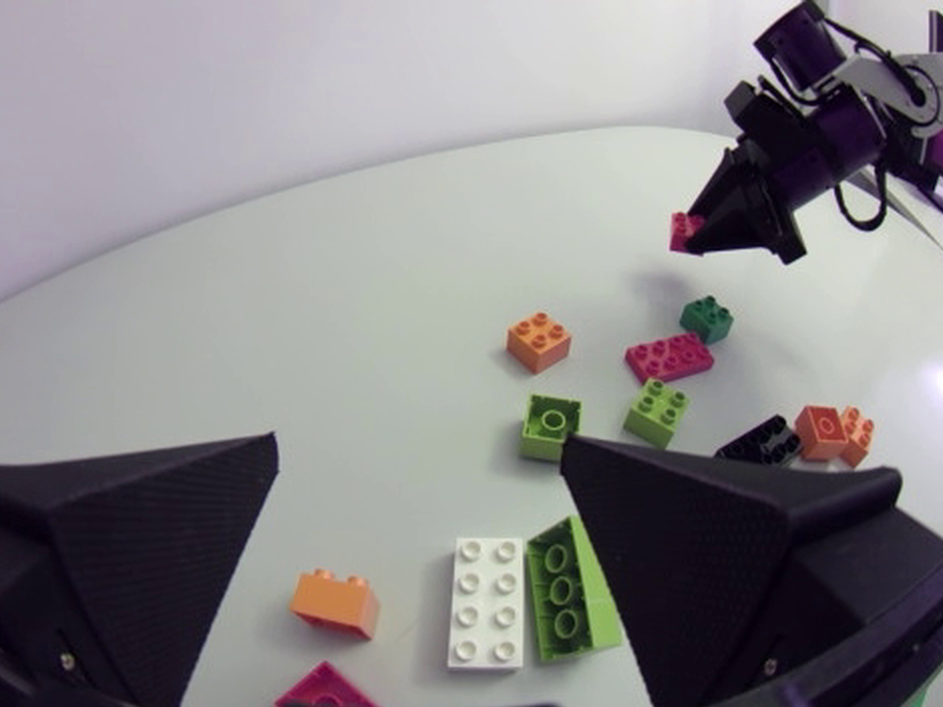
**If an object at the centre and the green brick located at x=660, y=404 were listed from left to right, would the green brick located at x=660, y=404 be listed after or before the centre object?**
after

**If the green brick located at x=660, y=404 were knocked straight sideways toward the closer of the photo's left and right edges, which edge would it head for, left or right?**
right

